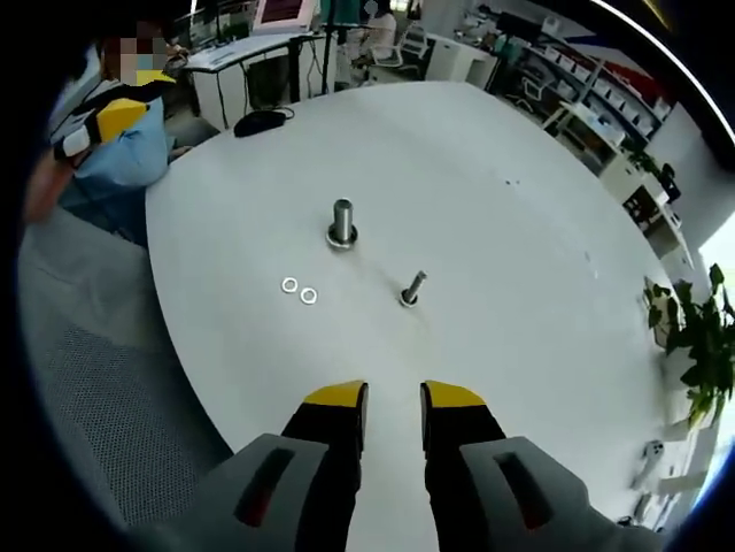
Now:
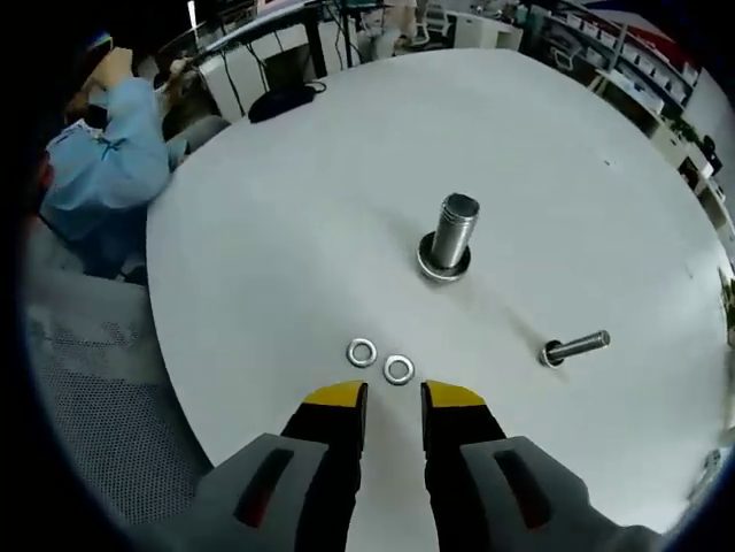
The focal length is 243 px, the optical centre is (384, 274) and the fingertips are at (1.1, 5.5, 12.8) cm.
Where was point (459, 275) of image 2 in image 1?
[351, 244]
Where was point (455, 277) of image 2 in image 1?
[348, 245]
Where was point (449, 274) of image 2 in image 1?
[345, 243]
